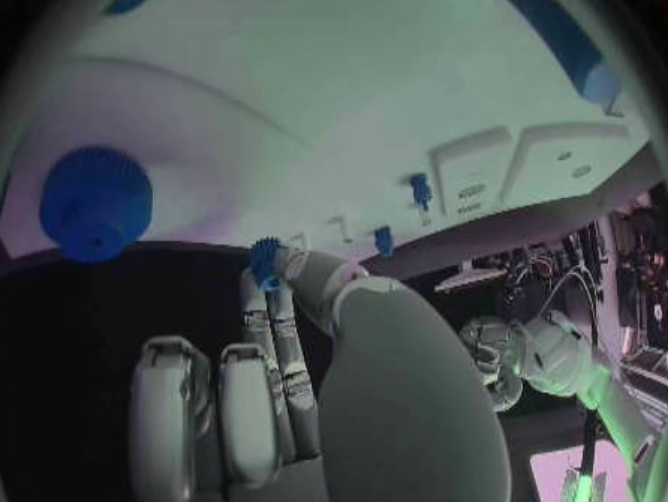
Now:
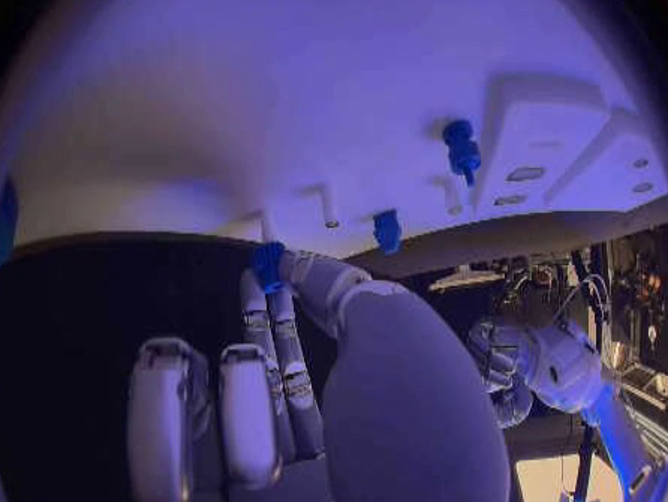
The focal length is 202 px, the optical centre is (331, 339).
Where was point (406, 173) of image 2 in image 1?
[391, 204]
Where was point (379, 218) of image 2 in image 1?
[378, 232]
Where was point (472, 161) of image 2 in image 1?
[426, 196]
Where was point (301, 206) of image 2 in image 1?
[326, 229]
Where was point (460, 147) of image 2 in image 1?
[419, 189]
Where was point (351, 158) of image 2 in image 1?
[357, 201]
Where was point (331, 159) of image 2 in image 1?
[346, 203]
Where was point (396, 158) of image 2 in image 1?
[383, 198]
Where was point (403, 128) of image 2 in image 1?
[385, 184]
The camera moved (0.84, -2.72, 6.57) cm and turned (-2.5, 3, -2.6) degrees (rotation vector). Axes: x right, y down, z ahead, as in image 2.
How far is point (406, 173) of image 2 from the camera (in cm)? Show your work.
In image 1: (391, 204)
Lens distortion: too large to triangulate
Depth ≈ 9.3 cm
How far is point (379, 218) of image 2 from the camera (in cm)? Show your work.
In image 1: (378, 232)
Lens distortion: too large to triangulate
Depth ≈ 14.4 cm
